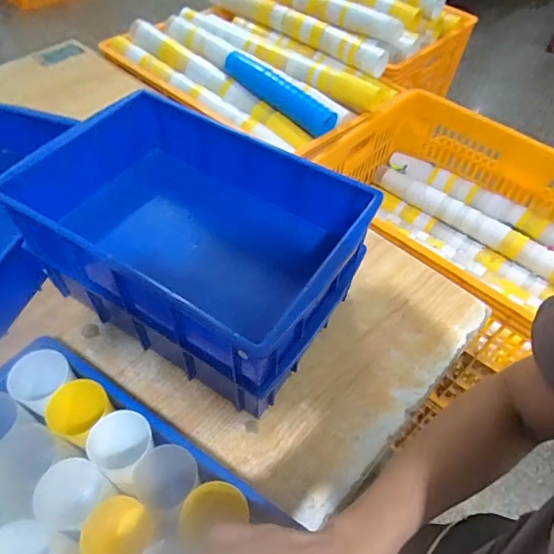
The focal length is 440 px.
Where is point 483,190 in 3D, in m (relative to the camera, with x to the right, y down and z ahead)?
(0.522, -0.216, 1.117)

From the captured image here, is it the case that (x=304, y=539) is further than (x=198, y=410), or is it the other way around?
(x=198, y=410)

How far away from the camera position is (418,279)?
742 millimetres

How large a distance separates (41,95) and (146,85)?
0.893ft

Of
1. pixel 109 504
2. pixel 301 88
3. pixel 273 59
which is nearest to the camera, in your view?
pixel 109 504

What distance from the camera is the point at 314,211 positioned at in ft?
2.10

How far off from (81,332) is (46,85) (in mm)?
774

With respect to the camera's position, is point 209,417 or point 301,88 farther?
point 301,88

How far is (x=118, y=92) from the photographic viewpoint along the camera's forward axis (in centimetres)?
110.0

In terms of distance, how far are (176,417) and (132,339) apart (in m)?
0.14

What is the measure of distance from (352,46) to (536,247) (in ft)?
2.25

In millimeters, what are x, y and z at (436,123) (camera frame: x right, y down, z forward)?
(407, -389, 1130)

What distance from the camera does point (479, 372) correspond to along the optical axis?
2.786 ft

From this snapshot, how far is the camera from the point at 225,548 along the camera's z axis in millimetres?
329

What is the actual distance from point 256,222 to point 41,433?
387mm

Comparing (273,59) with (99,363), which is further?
(273,59)

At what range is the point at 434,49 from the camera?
1346mm

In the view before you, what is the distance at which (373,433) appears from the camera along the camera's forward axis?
1.875 feet

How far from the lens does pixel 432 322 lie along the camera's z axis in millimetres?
686

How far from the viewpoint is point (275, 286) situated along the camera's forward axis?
23.74 inches

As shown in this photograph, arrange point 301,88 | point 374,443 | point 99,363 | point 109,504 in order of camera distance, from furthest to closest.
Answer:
point 301,88 > point 99,363 > point 374,443 > point 109,504

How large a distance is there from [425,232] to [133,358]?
79.2cm

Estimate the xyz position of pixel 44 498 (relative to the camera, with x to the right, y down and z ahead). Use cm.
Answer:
(-22.9, 21.8, 42.6)
